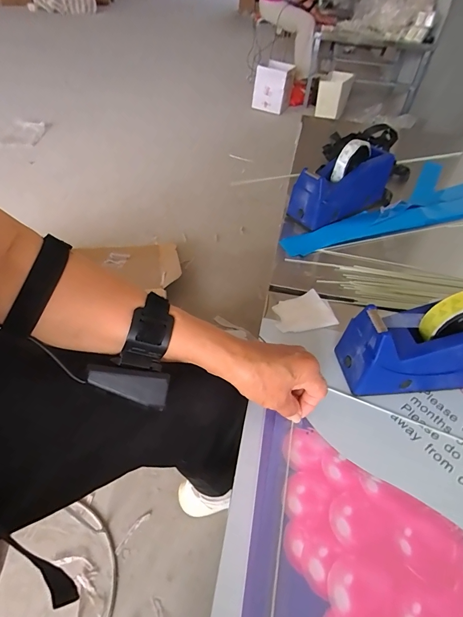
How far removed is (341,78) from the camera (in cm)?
216.3

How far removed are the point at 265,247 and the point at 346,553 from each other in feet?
3.502

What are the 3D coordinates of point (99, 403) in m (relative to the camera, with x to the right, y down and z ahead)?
(-0.127, 0.091, 0.330)

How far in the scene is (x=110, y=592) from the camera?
2.010ft

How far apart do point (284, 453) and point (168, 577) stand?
0.482 meters

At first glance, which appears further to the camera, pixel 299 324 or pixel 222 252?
pixel 222 252

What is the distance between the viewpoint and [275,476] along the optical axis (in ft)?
1.087

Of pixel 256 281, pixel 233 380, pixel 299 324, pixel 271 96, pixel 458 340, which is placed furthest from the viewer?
pixel 271 96

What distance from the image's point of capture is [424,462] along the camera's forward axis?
0.352 meters

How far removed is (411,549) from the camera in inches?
11.71

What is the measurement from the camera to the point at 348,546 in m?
0.299

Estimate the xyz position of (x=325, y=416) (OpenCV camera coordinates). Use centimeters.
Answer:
(10.4, 11.9, 37.9)

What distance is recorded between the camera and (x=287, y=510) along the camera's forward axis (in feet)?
1.040

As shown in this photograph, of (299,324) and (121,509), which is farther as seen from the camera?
(121,509)

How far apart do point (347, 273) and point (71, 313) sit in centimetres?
41.7

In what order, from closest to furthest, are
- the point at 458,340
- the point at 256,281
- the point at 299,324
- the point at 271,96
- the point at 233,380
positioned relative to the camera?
the point at 233,380 < the point at 458,340 < the point at 299,324 < the point at 256,281 < the point at 271,96

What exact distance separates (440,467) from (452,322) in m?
0.148

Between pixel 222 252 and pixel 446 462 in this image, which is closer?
pixel 446 462

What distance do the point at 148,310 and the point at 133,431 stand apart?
0.409 ft

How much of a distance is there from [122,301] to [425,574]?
34.1 centimetres

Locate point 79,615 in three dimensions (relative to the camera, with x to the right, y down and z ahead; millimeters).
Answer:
(-261, 528, 589)

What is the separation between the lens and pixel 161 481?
2.433 feet

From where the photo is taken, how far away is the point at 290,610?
0.878ft
